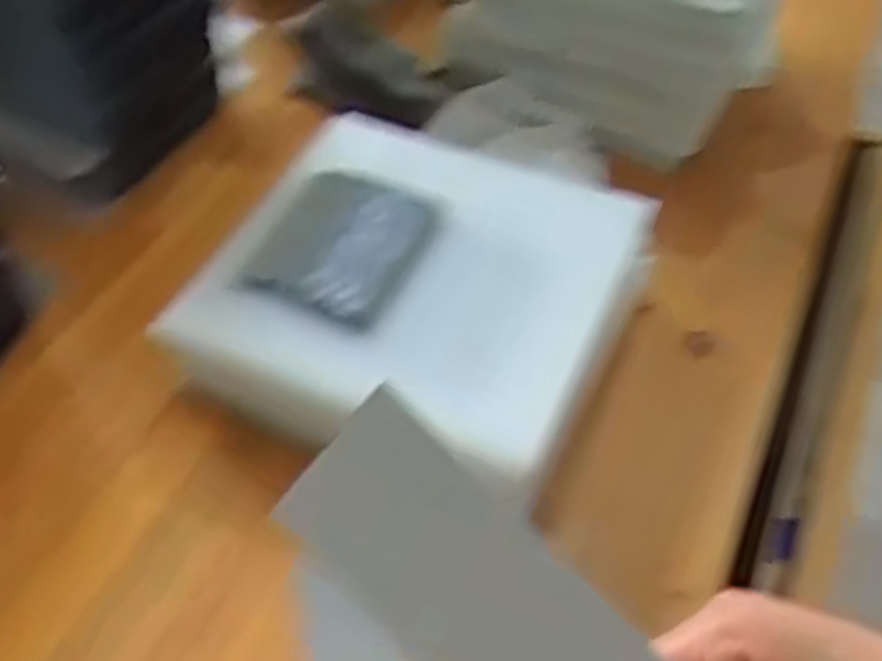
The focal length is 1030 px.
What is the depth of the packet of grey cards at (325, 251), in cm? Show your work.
Opposite edges: (234, 282), (440, 212)
Actual size ≈ 9.5 cm
Size in pixels = √((440 − 234)² + (282 − 212)²) = 218 px
Depth = focal length × actual size / size in pixels = 1030 × 9.5 / 218 = 44.9 cm
